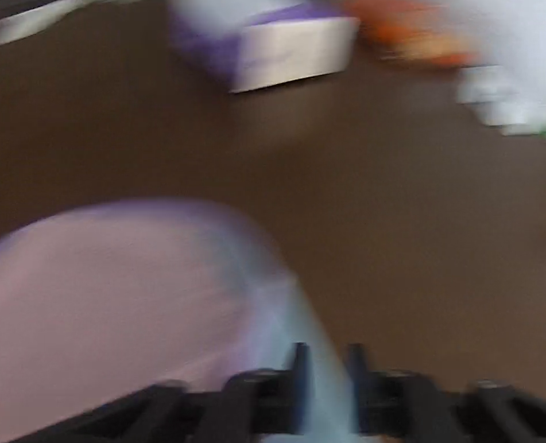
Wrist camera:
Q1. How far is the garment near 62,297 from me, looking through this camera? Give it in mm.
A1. ~211 millimeters

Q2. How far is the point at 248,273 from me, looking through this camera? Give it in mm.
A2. ~232 millimeters

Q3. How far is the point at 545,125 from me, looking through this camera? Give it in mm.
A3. ~435 millimeters

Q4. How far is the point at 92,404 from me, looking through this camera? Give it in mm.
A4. ~174 millimeters

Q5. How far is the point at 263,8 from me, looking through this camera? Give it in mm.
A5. ~332 millimeters

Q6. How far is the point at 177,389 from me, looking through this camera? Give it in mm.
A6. ~86 millimeters

